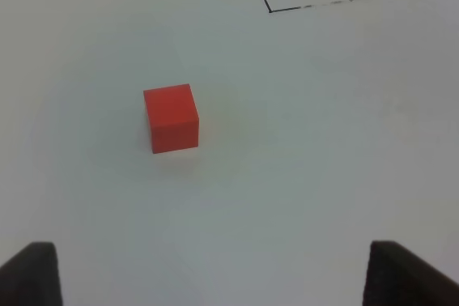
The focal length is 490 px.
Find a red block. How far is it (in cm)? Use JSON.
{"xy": [170, 104], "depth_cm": 40.8}
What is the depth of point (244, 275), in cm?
36.3
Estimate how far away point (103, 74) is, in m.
0.482
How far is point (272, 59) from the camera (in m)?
0.497
